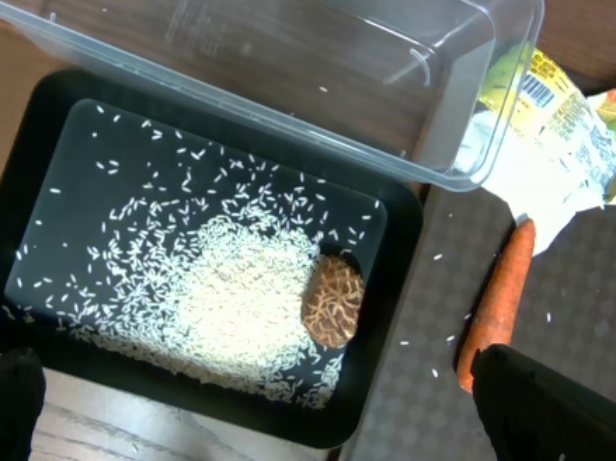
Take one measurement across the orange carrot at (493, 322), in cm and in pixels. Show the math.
Real span ≈ 13.5 cm
Opposite edges: (467, 390), (533, 225)
Span in the image = √((533 - 467)² + (390 - 225)²) = 178 px
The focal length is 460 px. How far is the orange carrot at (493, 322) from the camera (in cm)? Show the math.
Distance = focal length · real span / span in the image = 460 · 13.5 / 178 = 34.9 cm
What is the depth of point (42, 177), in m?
0.322
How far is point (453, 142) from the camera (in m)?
0.293
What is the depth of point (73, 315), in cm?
32.2
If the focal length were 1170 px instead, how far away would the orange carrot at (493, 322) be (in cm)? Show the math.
Distance = focal length · real span / span in the image = 1170 · 13.5 / 178 = 88.7 cm
